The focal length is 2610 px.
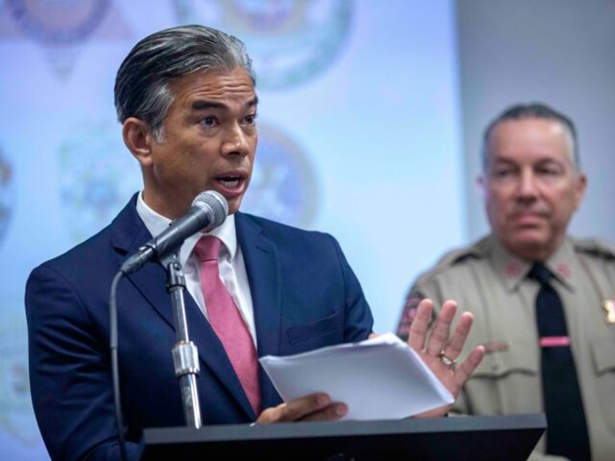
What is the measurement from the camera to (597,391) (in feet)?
25.2

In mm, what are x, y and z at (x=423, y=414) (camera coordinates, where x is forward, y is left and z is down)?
(5070, -225, 357)

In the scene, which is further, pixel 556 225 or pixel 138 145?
pixel 556 225

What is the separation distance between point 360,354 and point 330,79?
4501mm

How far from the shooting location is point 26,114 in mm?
8062

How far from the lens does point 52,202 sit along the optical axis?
8.03 meters

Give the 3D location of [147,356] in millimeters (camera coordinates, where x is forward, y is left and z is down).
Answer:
(5062, 310, 245)

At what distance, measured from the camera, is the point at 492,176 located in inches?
328

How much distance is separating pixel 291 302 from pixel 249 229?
0.28 m

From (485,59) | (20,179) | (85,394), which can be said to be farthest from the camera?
(485,59)

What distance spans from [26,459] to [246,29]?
5.59 feet

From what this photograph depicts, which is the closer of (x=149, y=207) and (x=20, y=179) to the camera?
(x=149, y=207)

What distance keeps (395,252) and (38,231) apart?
4.12 feet

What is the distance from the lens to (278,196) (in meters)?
8.50

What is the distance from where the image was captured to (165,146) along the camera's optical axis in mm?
5375

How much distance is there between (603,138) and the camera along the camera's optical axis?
9.76m

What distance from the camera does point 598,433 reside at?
7.52 metres

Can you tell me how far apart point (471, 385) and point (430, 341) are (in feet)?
8.49

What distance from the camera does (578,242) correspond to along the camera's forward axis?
27.5 feet

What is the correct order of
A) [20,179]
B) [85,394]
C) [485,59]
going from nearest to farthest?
1. [85,394]
2. [20,179]
3. [485,59]

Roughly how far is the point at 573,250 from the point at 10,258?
5.89 ft

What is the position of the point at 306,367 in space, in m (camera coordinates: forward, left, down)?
(4.21, 0.00, 0.22)

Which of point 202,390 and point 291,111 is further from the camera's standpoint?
point 291,111
